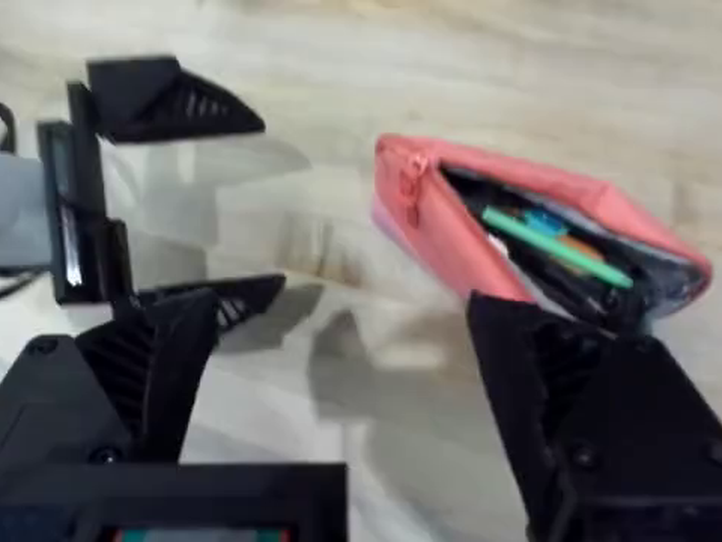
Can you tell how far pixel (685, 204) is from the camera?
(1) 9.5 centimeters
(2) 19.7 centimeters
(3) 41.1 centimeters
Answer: (3) 41.1 centimeters
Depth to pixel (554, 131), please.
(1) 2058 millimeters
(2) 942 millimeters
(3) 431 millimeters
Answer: (3) 431 millimeters
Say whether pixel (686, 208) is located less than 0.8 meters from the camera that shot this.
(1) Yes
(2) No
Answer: (1) Yes
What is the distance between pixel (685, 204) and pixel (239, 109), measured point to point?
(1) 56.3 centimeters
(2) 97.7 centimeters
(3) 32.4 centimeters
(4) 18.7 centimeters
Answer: (3) 32.4 centimeters
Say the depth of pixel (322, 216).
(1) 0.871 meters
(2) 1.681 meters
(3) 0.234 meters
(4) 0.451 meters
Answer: (4) 0.451 meters
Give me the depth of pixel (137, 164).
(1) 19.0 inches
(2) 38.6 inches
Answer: (1) 19.0 inches
